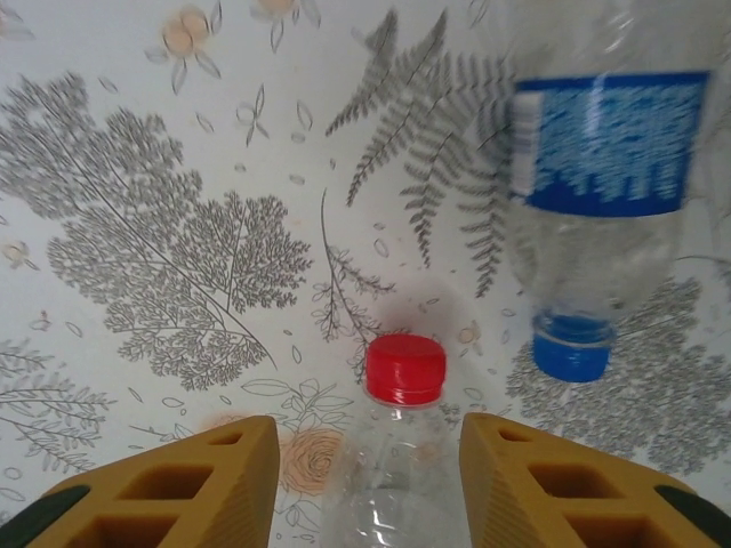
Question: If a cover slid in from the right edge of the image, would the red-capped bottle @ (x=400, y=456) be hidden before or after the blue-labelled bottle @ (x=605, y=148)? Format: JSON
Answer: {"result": "after"}

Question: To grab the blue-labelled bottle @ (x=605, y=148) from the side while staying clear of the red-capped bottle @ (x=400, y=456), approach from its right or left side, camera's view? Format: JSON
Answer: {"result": "right"}

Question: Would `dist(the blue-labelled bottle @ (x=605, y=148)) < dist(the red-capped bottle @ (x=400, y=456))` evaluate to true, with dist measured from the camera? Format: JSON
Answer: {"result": "yes"}

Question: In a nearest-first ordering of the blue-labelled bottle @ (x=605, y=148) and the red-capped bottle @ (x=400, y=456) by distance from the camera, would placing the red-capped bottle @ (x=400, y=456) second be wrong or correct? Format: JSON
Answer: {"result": "correct"}

